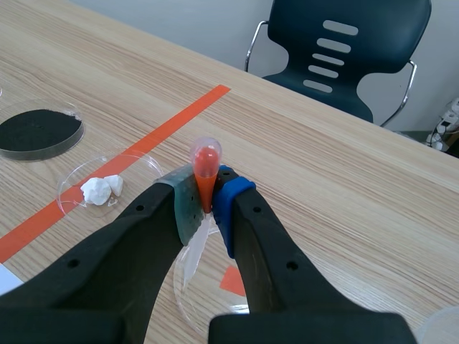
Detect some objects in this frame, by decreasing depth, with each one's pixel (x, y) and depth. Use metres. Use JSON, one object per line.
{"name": "dark blue chair", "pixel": [330, 45], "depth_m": 0.885}
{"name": "petri dish with black powder", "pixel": [37, 130], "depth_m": 0.291}
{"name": "clear petri dish", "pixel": [139, 171], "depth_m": 0.276}
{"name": "white chunk", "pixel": [115, 182], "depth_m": 0.248}
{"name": "white chunk", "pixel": [95, 190], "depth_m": 0.236}
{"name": "orange tape strip", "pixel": [27, 231], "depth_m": 0.218}
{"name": "orange tape strip", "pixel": [232, 282], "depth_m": 0.213}
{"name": "clear petri dish", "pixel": [202, 299], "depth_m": 0.202}

